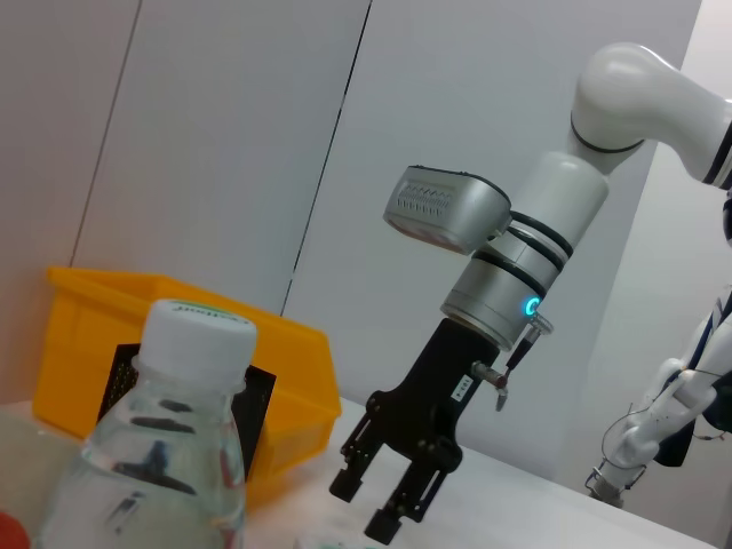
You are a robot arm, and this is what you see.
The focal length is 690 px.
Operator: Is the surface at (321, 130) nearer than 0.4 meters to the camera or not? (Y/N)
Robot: N
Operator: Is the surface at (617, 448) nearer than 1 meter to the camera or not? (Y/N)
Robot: N
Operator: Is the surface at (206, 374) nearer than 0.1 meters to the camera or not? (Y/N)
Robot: N
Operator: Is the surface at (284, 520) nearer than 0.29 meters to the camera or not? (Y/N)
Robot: N
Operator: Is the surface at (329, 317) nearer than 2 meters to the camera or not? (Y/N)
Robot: Y
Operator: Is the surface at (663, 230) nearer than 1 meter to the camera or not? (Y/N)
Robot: N
